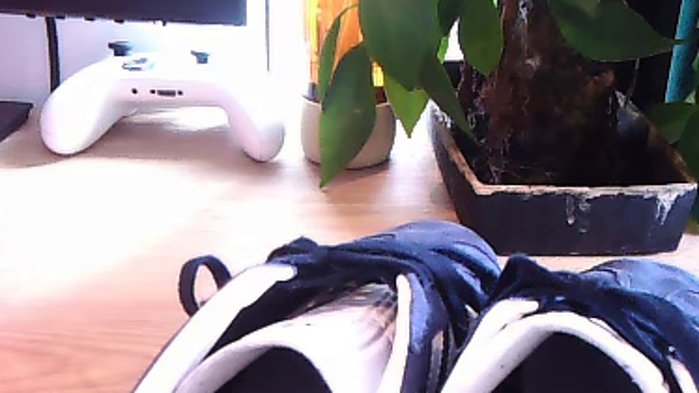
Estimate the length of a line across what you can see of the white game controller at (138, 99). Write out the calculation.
Actual size ≈ 14.6 cm
Opposite edges: (50, 97), (276, 104)
Size in the image = √((276 − 50)² + (104 − 97)²) = 226 px
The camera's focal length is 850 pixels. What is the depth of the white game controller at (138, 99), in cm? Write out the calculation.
Depth = focal length × actual size ÷ size in the image = 850 × 14.6 ÷ 226 = 54.9 cm
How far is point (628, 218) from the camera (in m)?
0.446
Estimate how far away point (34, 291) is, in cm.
41.4
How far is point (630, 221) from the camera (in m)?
0.447
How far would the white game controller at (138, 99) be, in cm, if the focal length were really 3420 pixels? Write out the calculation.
Depth = focal length × actual size ÷ size in the image = 3420 × 14.6 ÷ 226 = 220.9 cm
